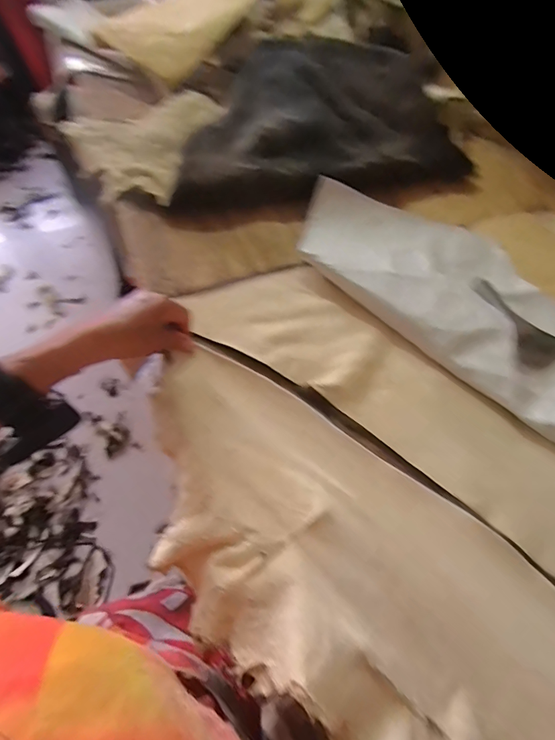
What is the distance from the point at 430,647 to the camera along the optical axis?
32.3cm

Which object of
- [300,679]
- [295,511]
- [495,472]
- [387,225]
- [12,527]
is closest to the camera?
[300,679]

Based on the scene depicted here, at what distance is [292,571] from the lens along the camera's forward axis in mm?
333

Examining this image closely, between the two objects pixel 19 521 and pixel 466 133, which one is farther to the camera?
pixel 19 521

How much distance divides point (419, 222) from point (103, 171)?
1.579 ft

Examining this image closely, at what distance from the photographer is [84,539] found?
43.81 inches

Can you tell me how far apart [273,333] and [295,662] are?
0.319 m

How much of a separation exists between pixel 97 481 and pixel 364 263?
3.506 feet

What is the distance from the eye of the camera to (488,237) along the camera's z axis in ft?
1.896

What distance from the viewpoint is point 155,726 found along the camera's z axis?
0.606 feet

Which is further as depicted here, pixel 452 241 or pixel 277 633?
pixel 452 241

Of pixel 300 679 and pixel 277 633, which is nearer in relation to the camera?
pixel 300 679

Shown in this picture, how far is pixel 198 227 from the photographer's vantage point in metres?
0.555

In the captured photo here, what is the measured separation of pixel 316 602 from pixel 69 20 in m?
1.123

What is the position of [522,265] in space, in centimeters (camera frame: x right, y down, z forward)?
(34.8, -14.8, 55.5)

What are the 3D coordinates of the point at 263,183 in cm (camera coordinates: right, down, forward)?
(-2.0, -27.0, 56.7)

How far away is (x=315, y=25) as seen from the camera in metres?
0.699

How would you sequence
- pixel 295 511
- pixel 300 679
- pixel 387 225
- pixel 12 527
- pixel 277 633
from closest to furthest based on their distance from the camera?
pixel 300 679
pixel 277 633
pixel 295 511
pixel 387 225
pixel 12 527

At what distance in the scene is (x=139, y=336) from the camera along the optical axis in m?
0.396

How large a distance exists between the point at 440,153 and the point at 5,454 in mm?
1373

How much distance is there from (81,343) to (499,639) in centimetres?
44.8

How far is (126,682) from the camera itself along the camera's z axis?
192 mm

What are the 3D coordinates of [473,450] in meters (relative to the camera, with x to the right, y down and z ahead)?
(0.208, 0.085, 0.413)
